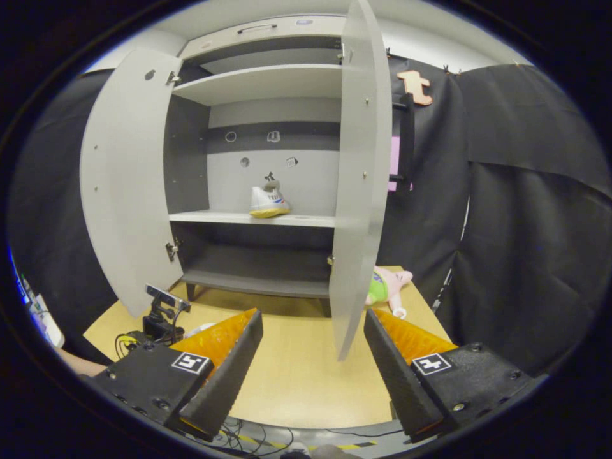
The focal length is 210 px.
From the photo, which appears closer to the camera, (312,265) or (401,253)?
(312,265)

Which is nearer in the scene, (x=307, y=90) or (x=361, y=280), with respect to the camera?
(x=361, y=280)

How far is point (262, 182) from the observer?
0.709 metres

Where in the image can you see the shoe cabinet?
[259, 83]

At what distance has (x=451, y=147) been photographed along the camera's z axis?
78.7cm

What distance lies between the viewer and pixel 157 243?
440mm

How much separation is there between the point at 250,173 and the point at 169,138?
1.101 ft

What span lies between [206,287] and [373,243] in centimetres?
67.0

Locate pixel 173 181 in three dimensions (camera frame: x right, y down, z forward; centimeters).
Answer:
(-39.4, -16.4, 50.0)

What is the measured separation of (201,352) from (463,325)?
1302 millimetres

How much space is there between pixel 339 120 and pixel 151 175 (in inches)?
24.35

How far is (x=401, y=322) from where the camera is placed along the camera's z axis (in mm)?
113

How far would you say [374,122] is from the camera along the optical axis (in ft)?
0.545

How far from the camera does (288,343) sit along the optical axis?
0.454m

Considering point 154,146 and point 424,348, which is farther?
point 154,146

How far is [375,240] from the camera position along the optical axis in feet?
0.673

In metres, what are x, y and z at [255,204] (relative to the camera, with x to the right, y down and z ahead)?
(-0.109, -0.060, 0.429)

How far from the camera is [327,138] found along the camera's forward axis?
0.640m
